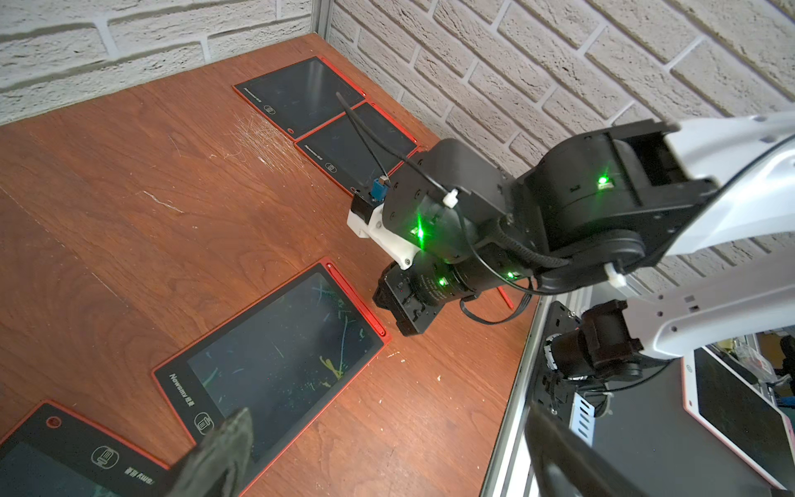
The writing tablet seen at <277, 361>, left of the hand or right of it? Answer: Left.
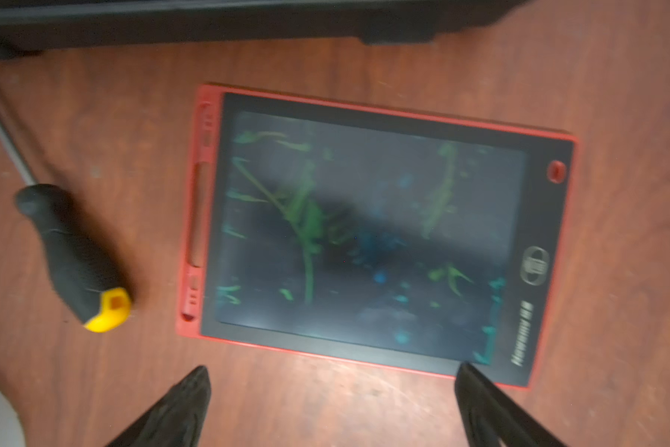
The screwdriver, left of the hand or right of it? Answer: Left.
